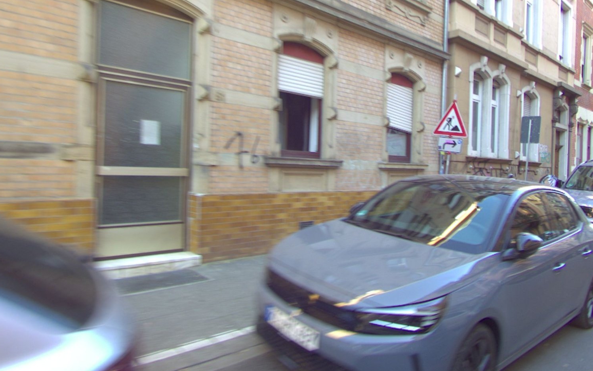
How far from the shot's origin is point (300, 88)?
6664 mm

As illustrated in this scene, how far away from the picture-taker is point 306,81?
6787mm

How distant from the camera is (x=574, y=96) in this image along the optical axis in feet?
51.0

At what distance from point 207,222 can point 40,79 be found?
251cm

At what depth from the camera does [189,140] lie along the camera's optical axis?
5368 mm

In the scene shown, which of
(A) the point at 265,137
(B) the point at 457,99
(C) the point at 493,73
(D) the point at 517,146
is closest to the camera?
(A) the point at 265,137

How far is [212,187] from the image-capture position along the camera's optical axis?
554 centimetres

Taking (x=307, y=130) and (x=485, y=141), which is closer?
(x=307, y=130)

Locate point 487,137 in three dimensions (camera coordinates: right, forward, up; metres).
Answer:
(5.25, 10.75, 1.27)

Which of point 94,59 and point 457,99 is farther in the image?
point 457,99

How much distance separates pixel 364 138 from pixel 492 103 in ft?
17.3

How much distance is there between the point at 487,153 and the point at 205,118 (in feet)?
27.9

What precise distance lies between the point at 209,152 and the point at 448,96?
6.17 m

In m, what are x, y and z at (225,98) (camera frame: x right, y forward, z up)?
(-1.02, 5.56, 1.18)

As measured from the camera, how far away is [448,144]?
35.4ft

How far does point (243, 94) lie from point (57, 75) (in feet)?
7.86

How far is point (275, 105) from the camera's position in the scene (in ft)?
24.1

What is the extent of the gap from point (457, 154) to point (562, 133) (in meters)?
9.53

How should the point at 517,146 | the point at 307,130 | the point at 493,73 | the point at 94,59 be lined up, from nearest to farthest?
1. the point at 94,59
2. the point at 307,130
3. the point at 493,73
4. the point at 517,146

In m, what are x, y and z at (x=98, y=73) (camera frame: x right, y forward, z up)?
(-2.36, 4.64, 1.29)

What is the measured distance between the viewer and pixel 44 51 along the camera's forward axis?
4.17 m

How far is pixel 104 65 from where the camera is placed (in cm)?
467

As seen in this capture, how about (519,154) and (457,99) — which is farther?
(519,154)
